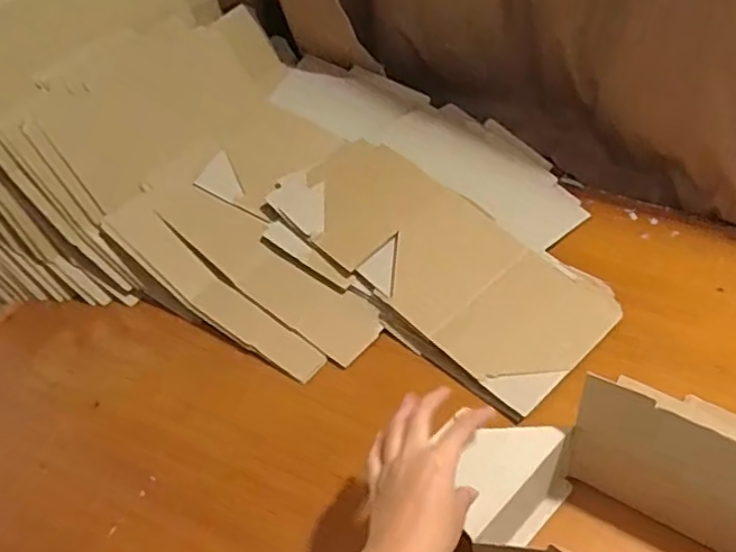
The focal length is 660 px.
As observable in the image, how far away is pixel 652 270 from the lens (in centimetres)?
77.1

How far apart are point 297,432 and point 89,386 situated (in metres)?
0.247

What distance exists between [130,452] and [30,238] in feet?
0.962

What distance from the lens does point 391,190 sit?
33.17 inches

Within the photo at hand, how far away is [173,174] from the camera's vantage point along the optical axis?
862mm

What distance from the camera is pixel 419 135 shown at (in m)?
0.950

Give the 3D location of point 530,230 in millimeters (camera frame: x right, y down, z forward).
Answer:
(211, -59, 834)

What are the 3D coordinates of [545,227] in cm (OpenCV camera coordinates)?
(23.2, -6.3, 83.7)

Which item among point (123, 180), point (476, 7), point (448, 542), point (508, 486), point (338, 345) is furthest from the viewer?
point (476, 7)

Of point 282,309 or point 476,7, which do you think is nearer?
point 282,309

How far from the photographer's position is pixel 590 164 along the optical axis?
994mm

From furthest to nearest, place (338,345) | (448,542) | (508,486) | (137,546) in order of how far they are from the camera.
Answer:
(338,345)
(137,546)
(508,486)
(448,542)

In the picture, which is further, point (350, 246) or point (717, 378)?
point (350, 246)

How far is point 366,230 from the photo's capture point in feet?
2.689

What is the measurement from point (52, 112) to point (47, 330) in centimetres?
26.0

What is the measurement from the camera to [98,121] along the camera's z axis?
0.829 meters

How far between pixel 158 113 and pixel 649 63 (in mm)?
582

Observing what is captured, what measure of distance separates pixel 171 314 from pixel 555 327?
46.0 centimetres

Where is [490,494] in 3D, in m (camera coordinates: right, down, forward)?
(0.099, 0.176, 0.514)

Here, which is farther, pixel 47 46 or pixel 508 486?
pixel 47 46

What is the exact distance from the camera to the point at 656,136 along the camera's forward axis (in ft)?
2.546

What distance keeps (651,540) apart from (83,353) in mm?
669

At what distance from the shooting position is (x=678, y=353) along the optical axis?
69.0cm
